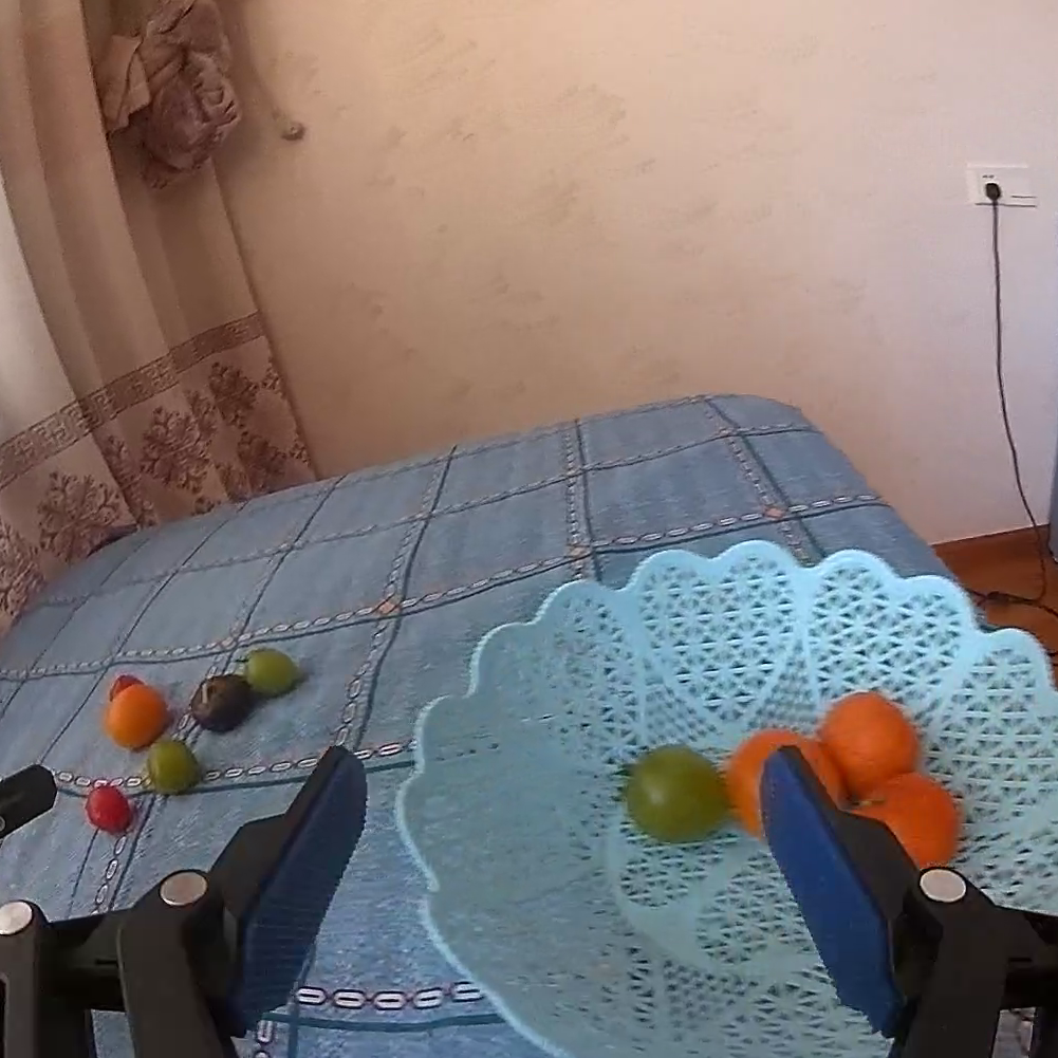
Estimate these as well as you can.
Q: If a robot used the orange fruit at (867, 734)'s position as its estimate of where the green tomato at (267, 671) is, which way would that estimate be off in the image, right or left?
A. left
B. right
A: B
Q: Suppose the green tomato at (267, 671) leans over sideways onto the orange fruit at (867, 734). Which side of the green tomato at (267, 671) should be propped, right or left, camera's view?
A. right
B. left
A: A
